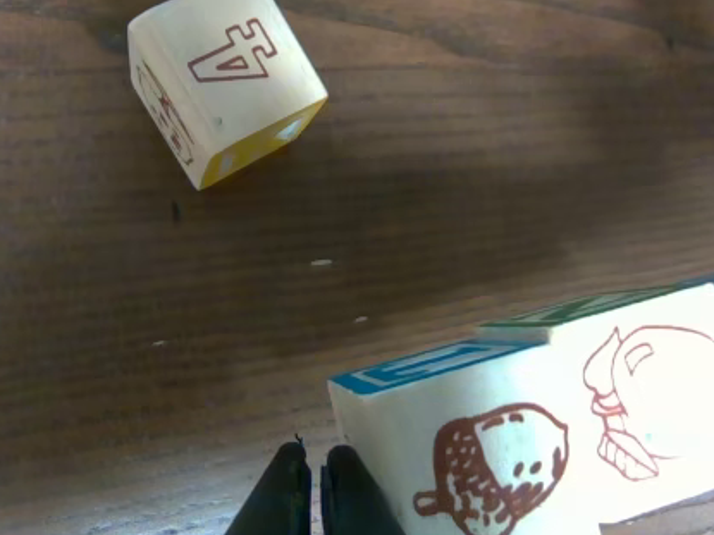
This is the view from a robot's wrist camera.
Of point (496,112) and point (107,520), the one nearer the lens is point (107,520).
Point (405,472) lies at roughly 7.9 centimetres from the camera.
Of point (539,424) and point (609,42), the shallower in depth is point (539,424).
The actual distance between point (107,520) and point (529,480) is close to 9.3 centimetres.
